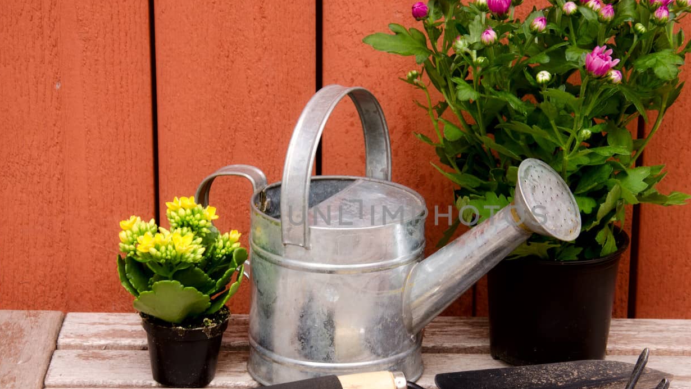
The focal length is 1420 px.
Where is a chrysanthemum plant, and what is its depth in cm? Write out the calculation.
Pixel: (553, 90)
Edges: (364, 39), (668, 106)
Span in pixels = √((668 - 364)² + (106 - 39)²) = 311 px
Real span ≈ 25.8 cm
Depth = focal length × real span / span in pixels = 1420 × 25.8 / 311 = 117.8 cm
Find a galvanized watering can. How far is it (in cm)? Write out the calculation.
Pixel: (366, 253)
Edges: (253, 293), (566, 188)
Span in pixels = √((566 - 253)² + (293 - 188)²) = 330 px
Real span ≈ 26.8 cm
Depth = focal length × real span / span in pixels = 1420 × 26.8 / 330 = 115.3 cm
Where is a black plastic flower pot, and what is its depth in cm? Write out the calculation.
Pixel: (553, 307)
Edges: (491, 330), (616, 282)
Span in pixels = √((616 - 491)² + (330 - 282)²) = 134 px
Real span ≈ 11.3 cm
Depth = focal length × real span / span in pixels = 1420 × 11.3 / 134 = 119.7 cm
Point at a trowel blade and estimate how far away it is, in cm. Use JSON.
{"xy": [539, 384], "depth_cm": 115.6}
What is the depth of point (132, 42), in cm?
131.6
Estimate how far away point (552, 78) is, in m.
1.171
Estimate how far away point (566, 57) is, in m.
1.144
